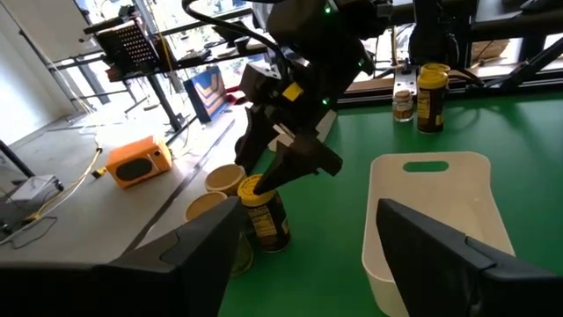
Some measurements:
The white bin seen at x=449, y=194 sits 35.2 cm from the gripper's fingertips.
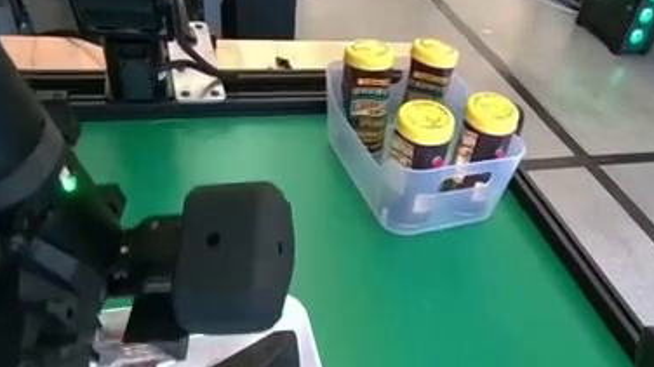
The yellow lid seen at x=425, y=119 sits 39.0 cm from the gripper's fingertips.
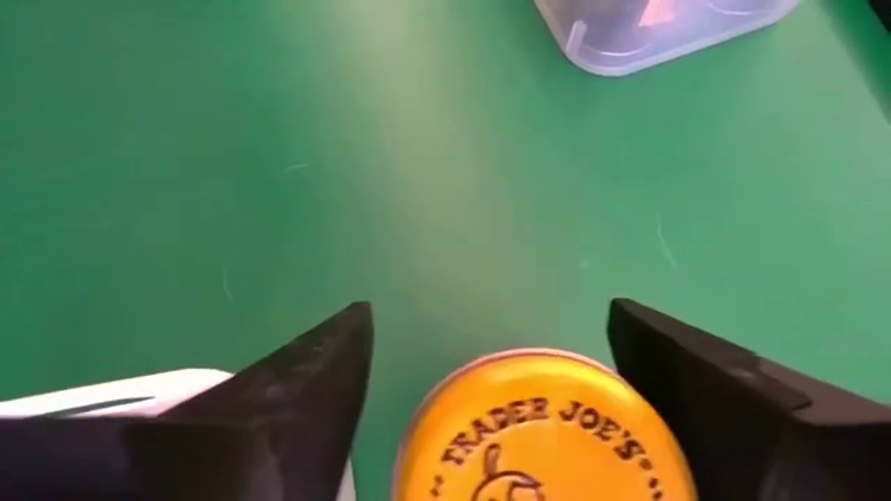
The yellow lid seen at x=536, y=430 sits 4.0 cm from the gripper's fingertips.
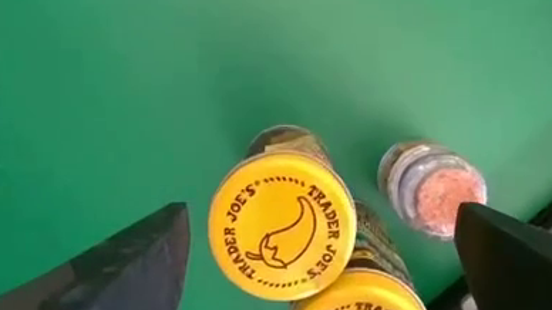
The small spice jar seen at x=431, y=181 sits 10.4 cm from the gripper's fingertips.
